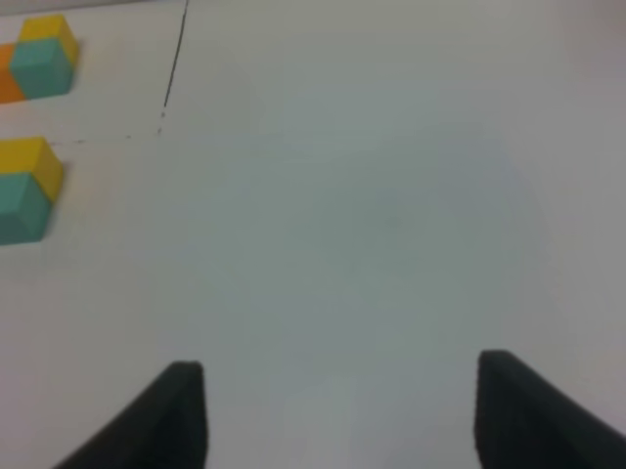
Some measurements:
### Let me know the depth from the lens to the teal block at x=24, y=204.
Looks like 42.2 cm.

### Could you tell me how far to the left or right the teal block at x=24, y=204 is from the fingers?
19.7 cm left, more or less.

